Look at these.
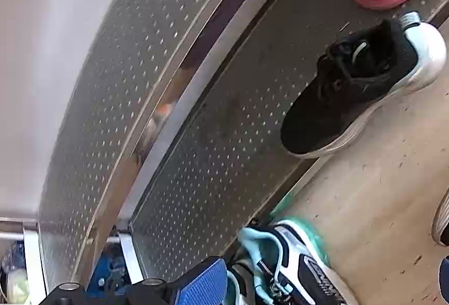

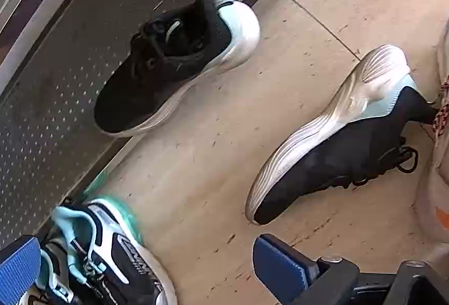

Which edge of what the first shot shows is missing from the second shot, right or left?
left
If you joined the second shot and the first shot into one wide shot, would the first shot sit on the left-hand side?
yes
